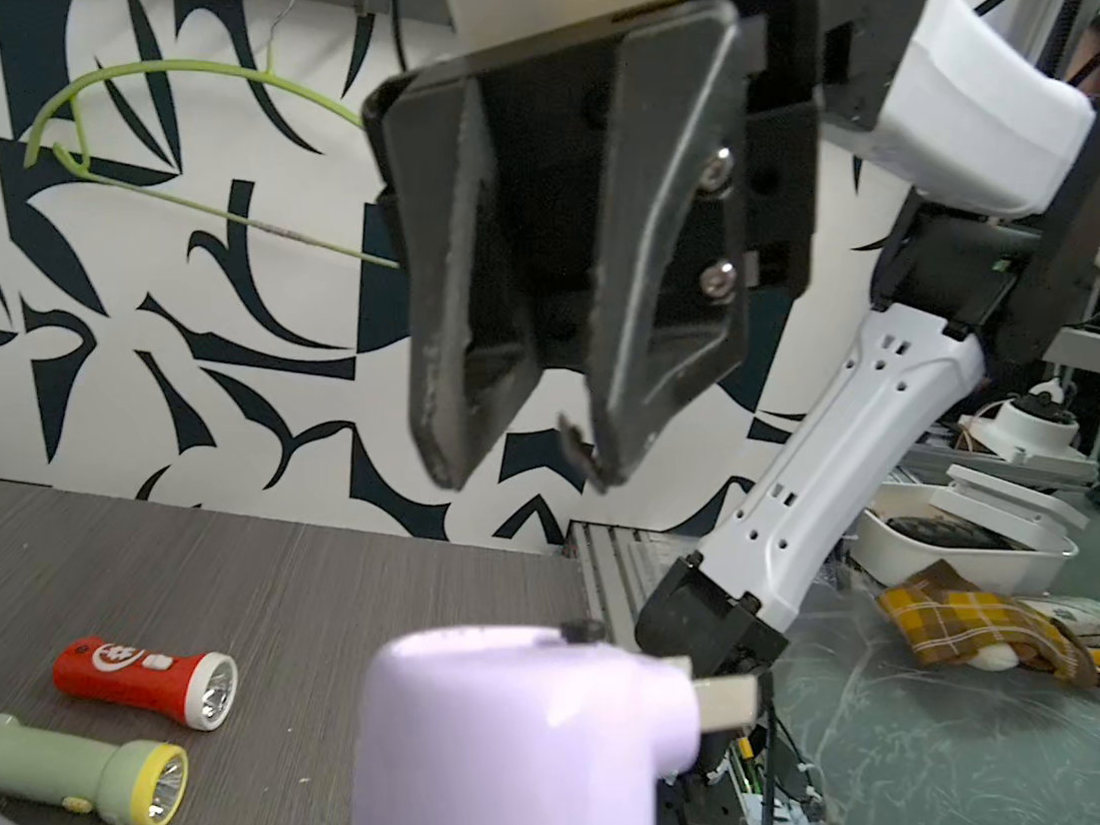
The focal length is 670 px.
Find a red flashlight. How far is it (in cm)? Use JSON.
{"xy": [112, 673], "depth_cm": 45.6}
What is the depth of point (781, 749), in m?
0.53
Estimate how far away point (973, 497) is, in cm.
81.5
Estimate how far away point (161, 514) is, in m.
0.68
